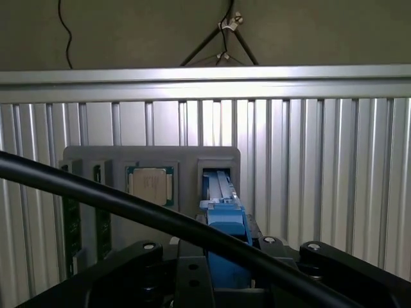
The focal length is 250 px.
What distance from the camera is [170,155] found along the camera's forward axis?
28.9 cm

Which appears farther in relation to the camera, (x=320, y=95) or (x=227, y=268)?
(x=320, y=95)

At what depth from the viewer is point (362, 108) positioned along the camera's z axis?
0.293m

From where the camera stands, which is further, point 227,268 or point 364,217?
point 364,217

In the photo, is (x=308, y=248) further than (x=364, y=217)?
No

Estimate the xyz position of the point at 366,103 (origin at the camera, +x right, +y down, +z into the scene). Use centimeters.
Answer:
(18.9, -6.2, 29.2)

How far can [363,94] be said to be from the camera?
29.1cm

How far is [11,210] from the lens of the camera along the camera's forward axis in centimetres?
30.9

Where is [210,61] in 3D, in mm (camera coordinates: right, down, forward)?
(19, -370, 975)

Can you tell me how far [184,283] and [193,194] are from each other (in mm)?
215

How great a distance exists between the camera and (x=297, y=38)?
3.620ft

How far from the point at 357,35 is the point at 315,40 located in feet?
0.622

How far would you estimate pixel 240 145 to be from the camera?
0.972ft

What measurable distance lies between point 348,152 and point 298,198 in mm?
80

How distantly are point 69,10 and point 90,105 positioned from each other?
42.93 inches

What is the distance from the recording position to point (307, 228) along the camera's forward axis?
0.304m

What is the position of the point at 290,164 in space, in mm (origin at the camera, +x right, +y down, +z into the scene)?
(101, 8, 298)

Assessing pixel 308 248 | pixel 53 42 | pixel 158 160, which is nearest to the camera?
pixel 308 248

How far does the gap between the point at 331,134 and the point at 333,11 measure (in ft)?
3.587

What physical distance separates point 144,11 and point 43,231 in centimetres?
106.9

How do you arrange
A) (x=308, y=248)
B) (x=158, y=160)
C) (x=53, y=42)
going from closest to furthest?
(x=308, y=248) < (x=158, y=160) < (x=53, y=42)

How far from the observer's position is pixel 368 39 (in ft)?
3.641

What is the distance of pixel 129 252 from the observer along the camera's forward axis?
3.80 inches
